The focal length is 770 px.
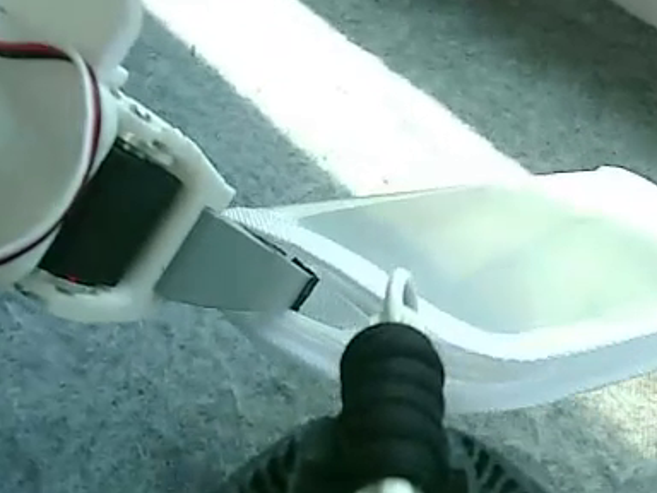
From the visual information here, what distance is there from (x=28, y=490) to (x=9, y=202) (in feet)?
0.432

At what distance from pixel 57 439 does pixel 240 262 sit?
11.5 centimetres

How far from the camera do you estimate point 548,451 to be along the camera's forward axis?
283mm

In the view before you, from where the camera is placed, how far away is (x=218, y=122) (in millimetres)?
395

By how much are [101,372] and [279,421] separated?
0.224 ft

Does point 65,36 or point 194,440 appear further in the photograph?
point 194,440

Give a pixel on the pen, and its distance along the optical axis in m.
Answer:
(390,384), 0.121 m

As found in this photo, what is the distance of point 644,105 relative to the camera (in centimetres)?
43.3

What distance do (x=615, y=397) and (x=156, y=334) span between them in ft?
0.606

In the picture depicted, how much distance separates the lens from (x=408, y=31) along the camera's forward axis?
1.516ft

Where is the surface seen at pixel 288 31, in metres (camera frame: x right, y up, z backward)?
(-0.022, 0.121, -0.452)

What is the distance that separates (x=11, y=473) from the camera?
269 millimetres

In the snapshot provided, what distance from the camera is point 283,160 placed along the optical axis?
0.381 meters

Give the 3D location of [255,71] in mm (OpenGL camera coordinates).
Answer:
(-37, 92, -425)

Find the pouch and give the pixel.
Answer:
(548, 254)

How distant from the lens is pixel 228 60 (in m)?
0.428

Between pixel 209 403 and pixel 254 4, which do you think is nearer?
pixel 209 403

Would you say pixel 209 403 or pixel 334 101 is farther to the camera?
pixel 334 101

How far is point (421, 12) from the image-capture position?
476 millimetres
